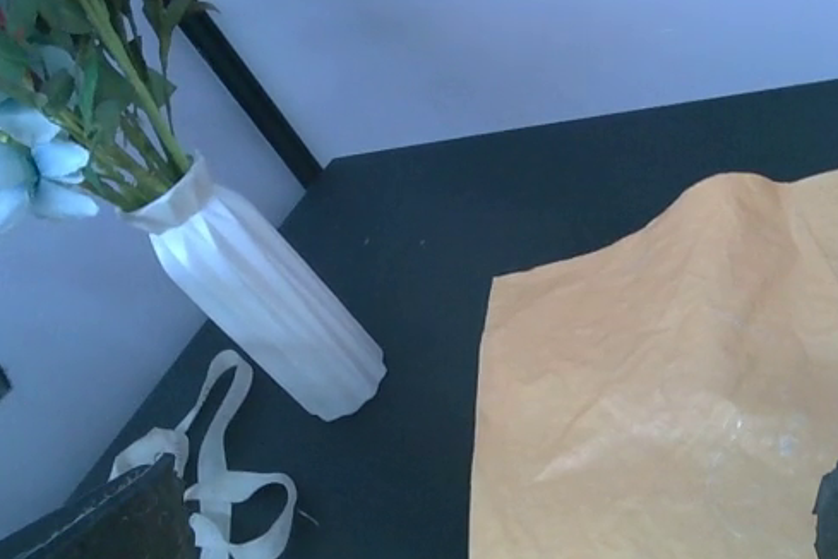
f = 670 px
In reality, the vase at pixel (228, 259) is 8.0 cm wide.
